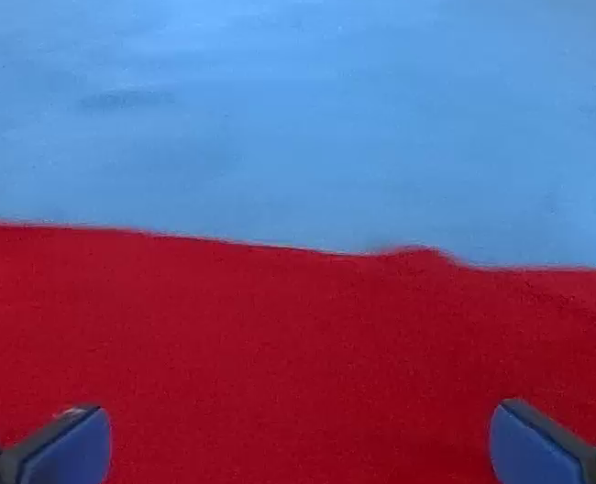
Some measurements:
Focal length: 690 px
Q1. please estimate depth for the red knitted garment located at (271, 356)
Use cm. Digits only.
A1. 28.0

Q2. Give the depth of the blue bed sheet located at (354, 62) relative to the camera. Use cm. Digits only.
A2. 44.8

Q3. How far from the camera would you say pixel (236, 82) is? Use cm. Digits only.
A3. 40.4

Q4. Tell me which of pixel (572, 410) and pixel (354, 95) is more distant from the lens.
A4. pixel (354, 95)

Q5. Is pixel (87, 3) in front of pixel (356, 416), as seen from the camera?
A5. No.

